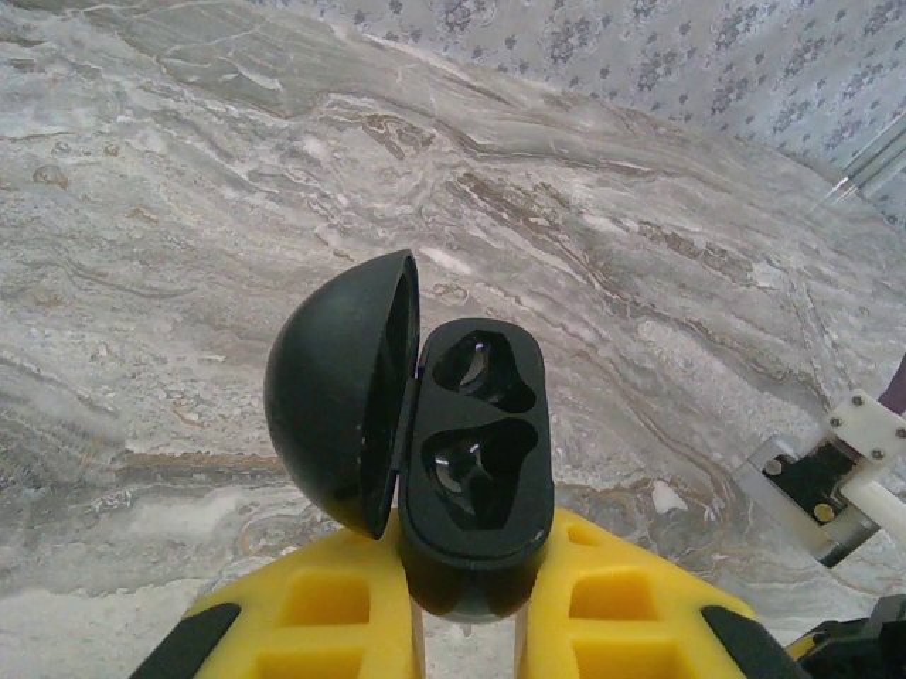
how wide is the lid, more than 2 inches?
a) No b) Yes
a
